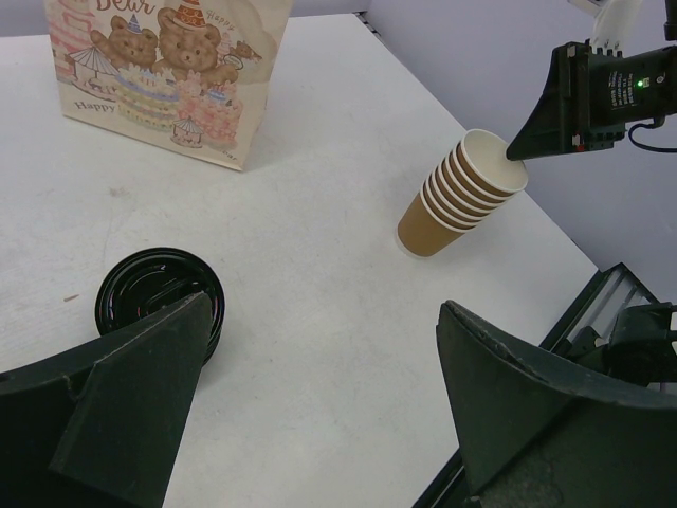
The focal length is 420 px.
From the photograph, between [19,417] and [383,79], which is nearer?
[19,417]

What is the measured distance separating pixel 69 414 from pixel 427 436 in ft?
1.406

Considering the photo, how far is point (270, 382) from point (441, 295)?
260mm

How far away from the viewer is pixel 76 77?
42.9 centimetres

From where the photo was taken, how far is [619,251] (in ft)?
2.440

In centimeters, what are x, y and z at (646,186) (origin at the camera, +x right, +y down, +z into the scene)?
(51.1, -11.8, 67.7)

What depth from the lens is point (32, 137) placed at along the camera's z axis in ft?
1.456

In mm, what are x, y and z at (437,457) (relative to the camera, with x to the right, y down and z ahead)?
(106, 209, 434)

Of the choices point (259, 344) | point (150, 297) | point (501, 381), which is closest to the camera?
point (501, 381)

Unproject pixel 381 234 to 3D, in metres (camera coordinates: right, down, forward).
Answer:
(0.061, -0.033, 0.568)

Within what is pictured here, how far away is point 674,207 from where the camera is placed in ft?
2.170

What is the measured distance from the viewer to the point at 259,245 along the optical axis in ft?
1.591

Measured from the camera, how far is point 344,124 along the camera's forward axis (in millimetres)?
661

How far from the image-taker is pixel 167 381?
0.374 feet

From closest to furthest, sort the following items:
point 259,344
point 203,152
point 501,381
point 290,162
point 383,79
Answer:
1. point 501,381
2. point 259,344
3. point 203,152
4. point 290,162
5. point 383,79

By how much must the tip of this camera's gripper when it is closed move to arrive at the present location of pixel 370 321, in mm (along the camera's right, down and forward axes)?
(45, 56, 340)

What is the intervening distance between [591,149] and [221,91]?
0.374 meters

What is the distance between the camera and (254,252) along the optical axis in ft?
1.566

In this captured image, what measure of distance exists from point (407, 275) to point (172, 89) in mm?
351

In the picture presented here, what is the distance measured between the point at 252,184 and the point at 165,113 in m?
0.127

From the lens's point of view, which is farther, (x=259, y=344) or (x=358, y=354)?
(x=358, y=354)

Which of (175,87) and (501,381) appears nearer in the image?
(501,381)

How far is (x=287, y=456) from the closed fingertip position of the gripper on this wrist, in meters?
0.285

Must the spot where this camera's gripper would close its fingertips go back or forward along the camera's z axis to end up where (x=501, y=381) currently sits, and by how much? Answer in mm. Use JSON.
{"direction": "back", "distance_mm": 60}

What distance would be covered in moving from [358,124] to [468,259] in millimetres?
278

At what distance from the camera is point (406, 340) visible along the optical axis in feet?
1.624

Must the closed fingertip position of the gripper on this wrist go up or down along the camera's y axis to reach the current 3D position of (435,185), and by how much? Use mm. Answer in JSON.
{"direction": "up", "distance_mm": 102}
